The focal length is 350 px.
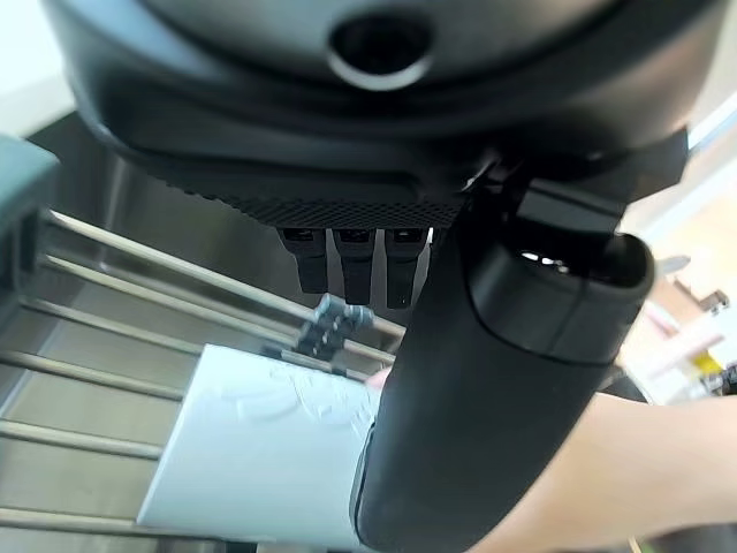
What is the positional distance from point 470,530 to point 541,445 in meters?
0.038

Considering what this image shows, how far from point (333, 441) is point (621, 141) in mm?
157

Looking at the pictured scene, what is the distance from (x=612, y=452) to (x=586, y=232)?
0.126 metres

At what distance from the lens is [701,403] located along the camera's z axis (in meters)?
0.163

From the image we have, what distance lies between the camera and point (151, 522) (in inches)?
5.80

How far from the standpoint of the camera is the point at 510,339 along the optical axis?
6.6 centimetres

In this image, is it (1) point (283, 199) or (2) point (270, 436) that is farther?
(2) point (270, 436)

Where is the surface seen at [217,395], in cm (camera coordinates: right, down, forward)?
(-7.6, 4.7, 15.6)

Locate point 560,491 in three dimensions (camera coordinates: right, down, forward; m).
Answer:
(0.072, 0.083, 0.144)

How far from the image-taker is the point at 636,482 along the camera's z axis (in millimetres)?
144

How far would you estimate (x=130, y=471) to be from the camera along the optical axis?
0.196 metres

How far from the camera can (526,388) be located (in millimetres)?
70

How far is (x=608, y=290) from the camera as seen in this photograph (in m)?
0.060

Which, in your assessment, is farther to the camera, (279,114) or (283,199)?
(283,199)

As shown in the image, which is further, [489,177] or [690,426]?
[690,426]

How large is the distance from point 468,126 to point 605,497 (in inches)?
6.45

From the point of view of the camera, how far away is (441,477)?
0.089 metres
